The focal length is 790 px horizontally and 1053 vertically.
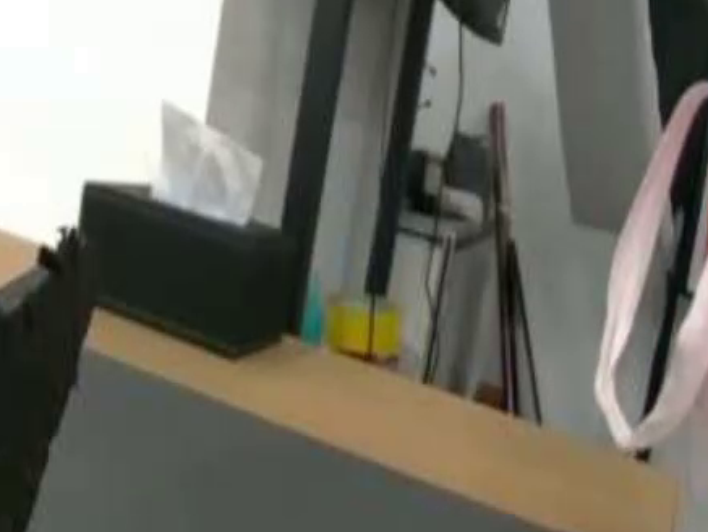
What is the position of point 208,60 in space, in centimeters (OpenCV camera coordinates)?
(-18.6, -19.5, 101.1)

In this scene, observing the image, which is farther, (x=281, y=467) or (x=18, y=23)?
(x=18, y=23)

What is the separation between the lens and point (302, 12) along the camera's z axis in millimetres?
1219

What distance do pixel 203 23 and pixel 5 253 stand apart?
1.068 feet

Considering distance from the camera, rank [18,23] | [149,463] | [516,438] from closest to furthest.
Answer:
[149,463], [516,438], [18,23]

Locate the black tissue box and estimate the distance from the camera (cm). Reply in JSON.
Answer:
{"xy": [188, 274], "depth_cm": 82.2}

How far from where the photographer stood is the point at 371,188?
1.584 meters

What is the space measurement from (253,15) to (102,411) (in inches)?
23.36

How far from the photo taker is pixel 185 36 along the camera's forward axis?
3.345 feet

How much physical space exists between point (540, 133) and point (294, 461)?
107.78 inches

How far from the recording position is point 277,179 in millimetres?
1251

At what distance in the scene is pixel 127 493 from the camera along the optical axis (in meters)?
0.504

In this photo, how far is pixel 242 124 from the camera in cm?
111.7

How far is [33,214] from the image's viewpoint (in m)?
1.120

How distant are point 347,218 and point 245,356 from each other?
0.631 meters

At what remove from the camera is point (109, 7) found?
105.5cm

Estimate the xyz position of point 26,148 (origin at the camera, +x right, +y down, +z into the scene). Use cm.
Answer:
(-45.9, -12.3, 111.5)
